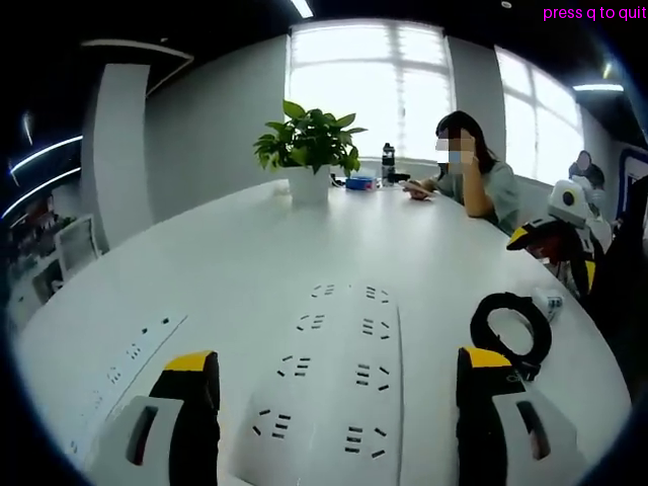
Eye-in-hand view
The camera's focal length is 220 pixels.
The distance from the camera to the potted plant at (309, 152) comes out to 60.1 cm.
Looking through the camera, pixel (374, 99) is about 168.0 cm away.
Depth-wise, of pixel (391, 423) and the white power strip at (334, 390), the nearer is pixel (391, 423).
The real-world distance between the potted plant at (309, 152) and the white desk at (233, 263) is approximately 44.1 cm.
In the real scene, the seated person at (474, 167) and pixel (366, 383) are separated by 66.5 cm, point to point.
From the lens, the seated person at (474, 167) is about 51.0 cm away.
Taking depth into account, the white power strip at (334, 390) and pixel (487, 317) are 16.2 cm apart.
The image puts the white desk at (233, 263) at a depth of 31.9 cm.
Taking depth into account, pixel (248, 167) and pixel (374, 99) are 148.2 cm apart.
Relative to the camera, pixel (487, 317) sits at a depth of 16.5 cm.
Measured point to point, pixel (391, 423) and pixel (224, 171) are 257.9 cm apart.
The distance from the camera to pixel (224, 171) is 207.8 cm.
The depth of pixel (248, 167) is 204.1 cm.
